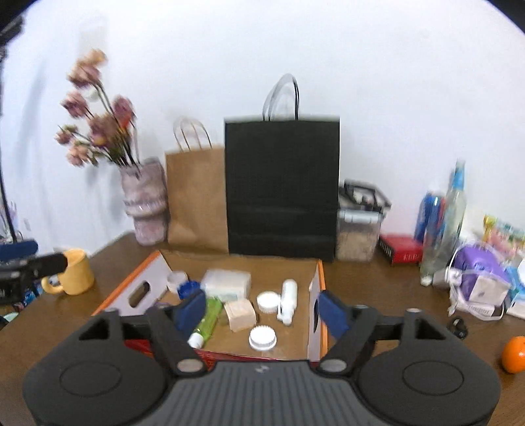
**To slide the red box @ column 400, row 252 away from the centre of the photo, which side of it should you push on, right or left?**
Left.

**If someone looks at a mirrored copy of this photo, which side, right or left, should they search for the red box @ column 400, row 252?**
Left.

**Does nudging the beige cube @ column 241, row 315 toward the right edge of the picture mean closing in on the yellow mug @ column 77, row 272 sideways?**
No.

